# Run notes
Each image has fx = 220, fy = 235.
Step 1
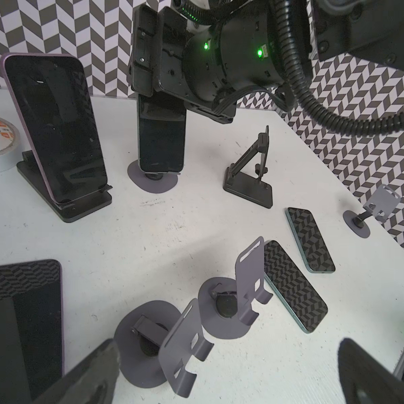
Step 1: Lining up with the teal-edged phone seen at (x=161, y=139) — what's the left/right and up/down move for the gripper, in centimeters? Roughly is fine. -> 9 to the left / 3 up
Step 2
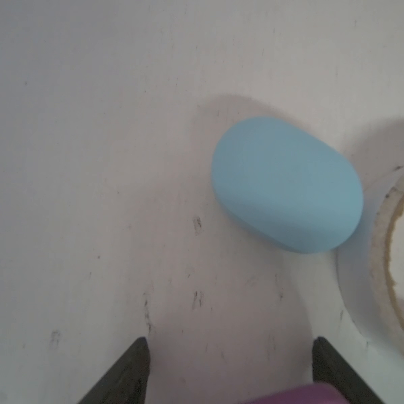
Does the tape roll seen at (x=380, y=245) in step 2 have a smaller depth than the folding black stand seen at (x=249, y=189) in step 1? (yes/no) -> Yes
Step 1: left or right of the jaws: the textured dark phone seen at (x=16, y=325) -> left
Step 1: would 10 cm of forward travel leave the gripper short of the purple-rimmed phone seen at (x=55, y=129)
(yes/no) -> Yes
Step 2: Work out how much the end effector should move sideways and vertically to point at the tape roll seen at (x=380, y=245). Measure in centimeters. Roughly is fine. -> 6 to the right / 4 up
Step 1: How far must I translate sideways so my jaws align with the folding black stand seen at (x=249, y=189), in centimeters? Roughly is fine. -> 6 to the right
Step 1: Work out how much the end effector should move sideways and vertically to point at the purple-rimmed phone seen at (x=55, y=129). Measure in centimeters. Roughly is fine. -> 18 to the left / 6 up
